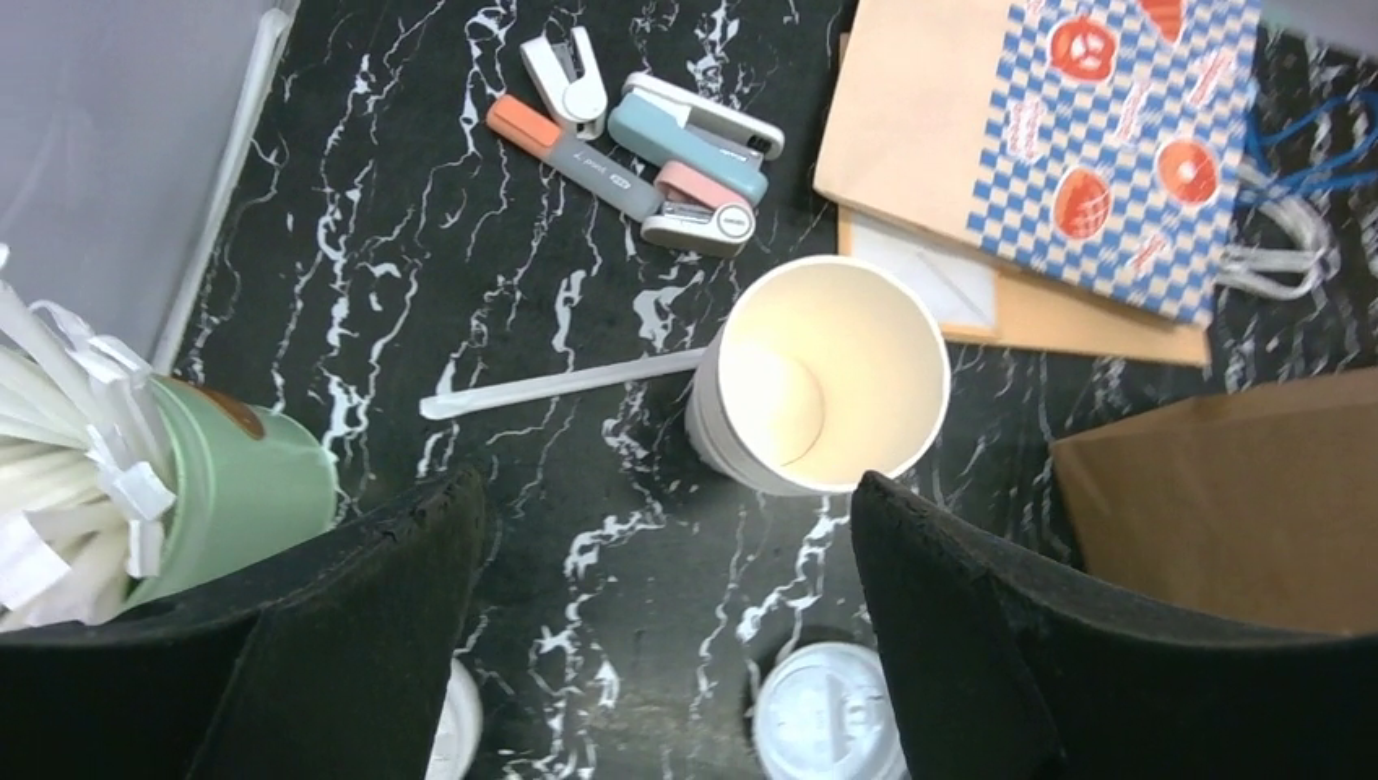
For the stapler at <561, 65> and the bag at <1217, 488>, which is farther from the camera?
the stapler

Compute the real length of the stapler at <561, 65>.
approx. 58 millimeters

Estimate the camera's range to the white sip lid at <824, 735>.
approx. 406 millimeters

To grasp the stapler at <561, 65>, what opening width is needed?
approx. 37 millimeters

